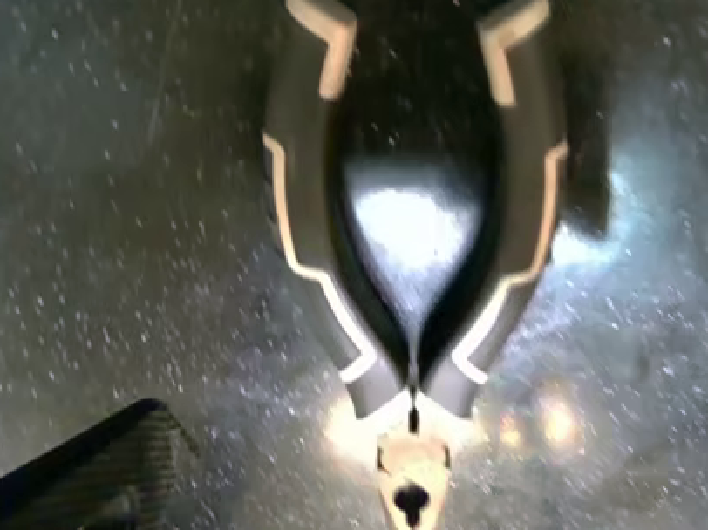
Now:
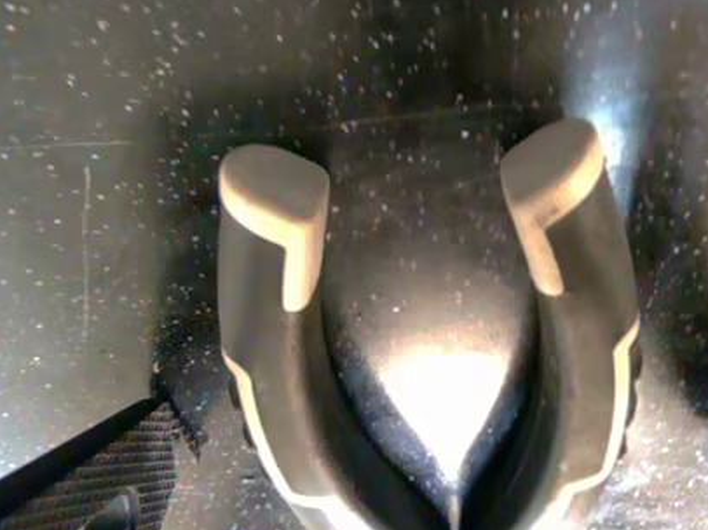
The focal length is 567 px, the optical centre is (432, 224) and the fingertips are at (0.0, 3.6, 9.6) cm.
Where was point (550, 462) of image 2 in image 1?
[495, 257]
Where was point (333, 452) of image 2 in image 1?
[331, 241]
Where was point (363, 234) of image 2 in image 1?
[374, 74]
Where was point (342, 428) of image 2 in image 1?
[338, 229]
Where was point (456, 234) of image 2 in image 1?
[442, 84]
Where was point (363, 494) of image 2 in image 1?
[348, 287]
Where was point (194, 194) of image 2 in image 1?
[255, 28]
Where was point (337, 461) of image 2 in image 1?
[333, 250]
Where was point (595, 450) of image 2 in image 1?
[528, 246]
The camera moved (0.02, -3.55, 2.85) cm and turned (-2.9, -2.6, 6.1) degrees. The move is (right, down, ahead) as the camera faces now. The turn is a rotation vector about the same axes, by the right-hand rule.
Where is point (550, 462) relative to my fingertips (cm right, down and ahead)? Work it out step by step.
Same point in image 1: (495, 257)
Lens distortion: small
Without the rotation = (495, 257) rotated by (2.9, 2.6, -6.1) degrees = (523, 220)
Shift in y = 220 - 462 = -242 px
Pixels from centre = 220 - 224 = -4 px
Depth = (focal length × move down - pixels from centre × move ahead) / shift = (567 × (-3.55) - (-4) × 2.85) / (-242) = (-2012.85 - (-11.4)) / (-242) = -2001.45 / (-242) = 8.3 cm
Right of the camera = (x - centre x) × depth / focal length = (550 - 432) × 8.3 / 567 = 1.7 cm
Down from the camera = (y - centre y) × depth / focal length = (462 - 224) × 8.3 / 567 = 3.5 cm
From the fingertips = (right, down, depth) - fingertips = (1.7, 3.5, 8.3) - (0.0, 3.6, 9.6) = (1.7, -0.1, -1.3) cm
Between the fingers? yes
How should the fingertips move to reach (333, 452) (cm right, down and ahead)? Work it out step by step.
Same point in image 1: (331, 241)
Lens distortion: small
Without the rotation = (331, 241) rotated by (2.9, 2.6, -6.1) degrees = (358, 222)
Shift in y = 222 - 452 = -230 px
Pixels from centre = 222 - 224 = -2 px
Depth = (focal length × move down - pixels from centre × move ahead) / shift = (567 × (-3.55) - (-2) × 2.85) / (-230) = (-2012.85 - (-5.7)) / (-230) = -2007.15 / (-230) = 8.7 cm
Right of the camera = (x - centre x) × depth / focal length = (333 - 432) × 8.7 / 567 = -1.5 cm
Down from the camera = (y - centre y) × depth / focal length = (452 - 224) × 8.7 / 567 = 3.5 cm
From the fingertips = (right, down, depth) - fingertips = (-1.5, 3.5, 8.7) - (0.0, 3.6, 9.6) = (-1.5, -0.1, -0.9) cm
Between the fingers? yes
